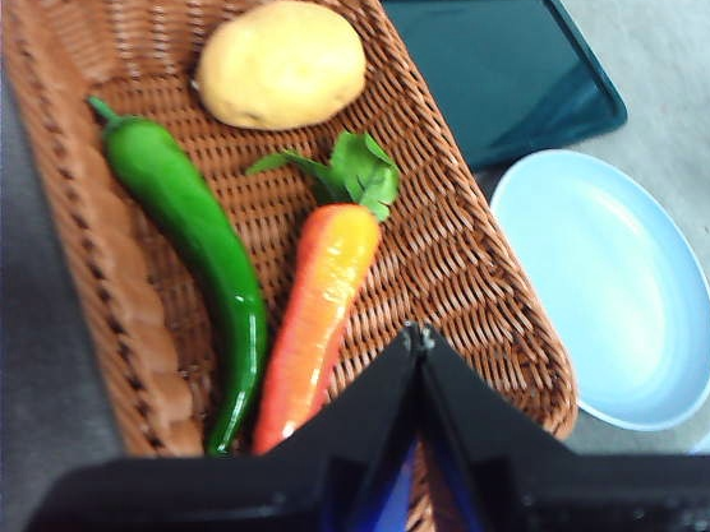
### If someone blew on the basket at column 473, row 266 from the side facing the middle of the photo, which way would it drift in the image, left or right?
right

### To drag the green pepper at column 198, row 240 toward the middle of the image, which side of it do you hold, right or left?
right

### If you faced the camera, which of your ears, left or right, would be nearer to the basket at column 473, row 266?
left

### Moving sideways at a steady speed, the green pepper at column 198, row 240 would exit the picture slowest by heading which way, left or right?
right

